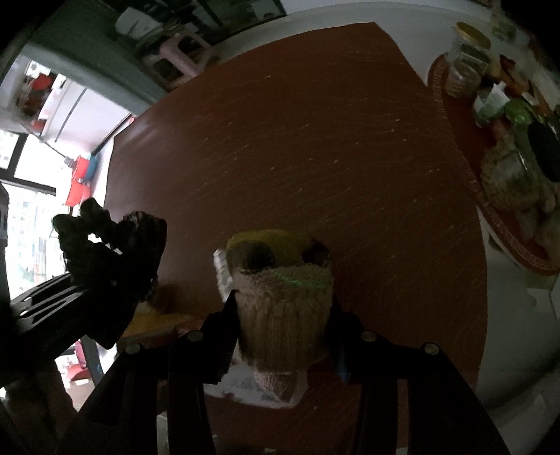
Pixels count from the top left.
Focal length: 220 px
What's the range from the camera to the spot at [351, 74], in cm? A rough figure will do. 26 cm
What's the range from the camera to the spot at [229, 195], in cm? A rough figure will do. 31 cm
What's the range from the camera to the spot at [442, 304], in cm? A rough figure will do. 20 cm
